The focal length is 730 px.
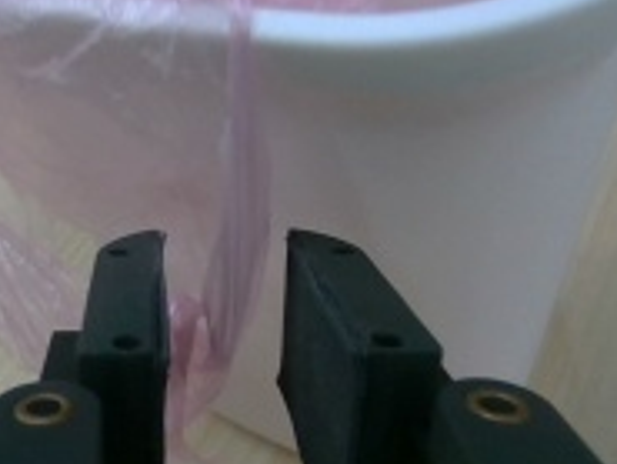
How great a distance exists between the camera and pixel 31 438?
0.06m

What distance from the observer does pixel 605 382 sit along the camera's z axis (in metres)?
0.23

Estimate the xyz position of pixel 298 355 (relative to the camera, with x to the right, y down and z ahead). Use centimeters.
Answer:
(-0.2, 1.6, 9.6)

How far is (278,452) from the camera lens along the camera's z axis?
219 mm

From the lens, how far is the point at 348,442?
0.258ft

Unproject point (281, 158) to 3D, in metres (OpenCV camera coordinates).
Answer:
(-0.004, -0.011, 0.107)

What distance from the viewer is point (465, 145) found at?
10.4 centimetres

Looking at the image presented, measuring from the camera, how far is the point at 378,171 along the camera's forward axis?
0.11 metres

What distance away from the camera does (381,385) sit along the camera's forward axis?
0.08 meters

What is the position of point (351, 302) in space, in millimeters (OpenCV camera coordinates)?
(5, 8, 86)

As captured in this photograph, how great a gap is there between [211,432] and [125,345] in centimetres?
15.8

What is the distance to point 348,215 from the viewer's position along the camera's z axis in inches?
4.63

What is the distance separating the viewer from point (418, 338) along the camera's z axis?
79mm

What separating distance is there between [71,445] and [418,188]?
6.7cm
